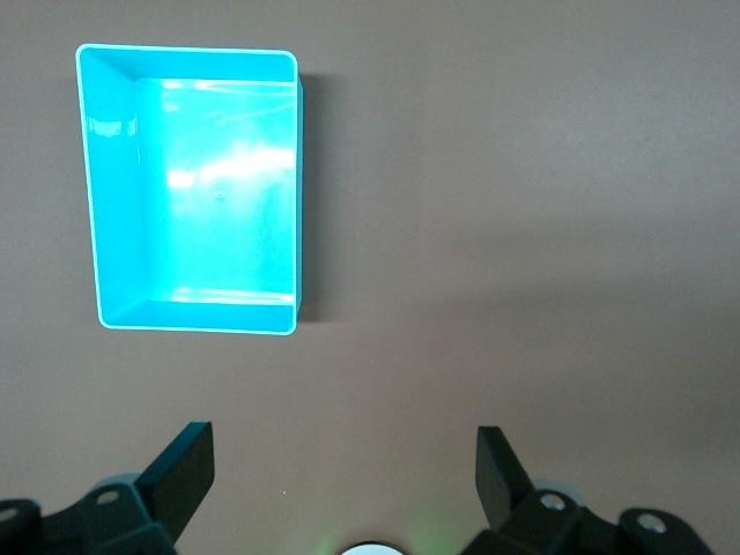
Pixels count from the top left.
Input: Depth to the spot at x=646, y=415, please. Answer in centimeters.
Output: 67.5 cm.
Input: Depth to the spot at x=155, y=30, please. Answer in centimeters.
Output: 56.6 cm.
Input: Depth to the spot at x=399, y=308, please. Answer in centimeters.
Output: 64.0 cm.
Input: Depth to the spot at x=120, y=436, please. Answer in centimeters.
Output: 67.8 cm.
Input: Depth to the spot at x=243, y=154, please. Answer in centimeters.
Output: 59.7 cm.
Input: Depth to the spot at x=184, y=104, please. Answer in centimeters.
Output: 58.4 cm.
